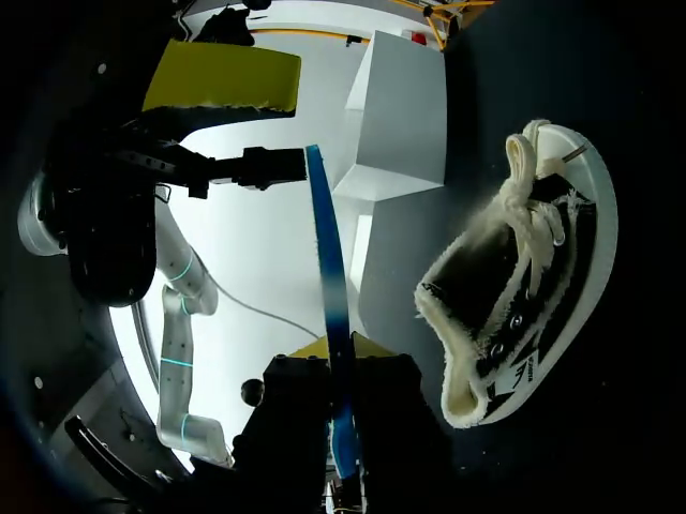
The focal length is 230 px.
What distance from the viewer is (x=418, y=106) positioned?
0.284 meters

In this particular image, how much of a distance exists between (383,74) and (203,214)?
1.558 metres

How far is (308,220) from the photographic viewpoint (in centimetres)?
149.9

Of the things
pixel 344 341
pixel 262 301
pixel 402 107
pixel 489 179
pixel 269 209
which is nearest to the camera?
pixel 344 341

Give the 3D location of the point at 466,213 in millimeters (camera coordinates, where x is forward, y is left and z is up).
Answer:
(253, -154, 51)

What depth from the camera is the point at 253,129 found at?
1315 millimetres

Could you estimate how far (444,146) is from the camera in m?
0.301

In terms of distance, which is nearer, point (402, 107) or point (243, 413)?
point (402, 107)

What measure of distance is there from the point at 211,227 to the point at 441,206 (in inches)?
61.48

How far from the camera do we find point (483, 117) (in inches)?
8.22

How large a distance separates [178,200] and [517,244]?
187.3 cm

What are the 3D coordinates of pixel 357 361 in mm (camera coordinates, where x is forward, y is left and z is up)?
(83, -5, -42)

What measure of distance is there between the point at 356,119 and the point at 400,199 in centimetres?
32.0

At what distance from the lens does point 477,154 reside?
230 millimetres

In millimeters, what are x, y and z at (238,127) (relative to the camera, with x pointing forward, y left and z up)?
(1295, 749, 895)

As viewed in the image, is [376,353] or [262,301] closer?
[376,353]

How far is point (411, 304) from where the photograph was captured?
377 mm

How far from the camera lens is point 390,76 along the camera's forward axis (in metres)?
0.270

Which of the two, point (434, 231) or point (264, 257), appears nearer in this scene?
point (434, 231)

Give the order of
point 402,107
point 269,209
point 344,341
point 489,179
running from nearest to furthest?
point 344,341 → point 489,179 → point 402,107 → point 269,209

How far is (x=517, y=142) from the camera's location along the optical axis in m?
0.085

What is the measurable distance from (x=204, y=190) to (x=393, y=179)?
0.279 m

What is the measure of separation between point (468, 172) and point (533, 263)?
210mm
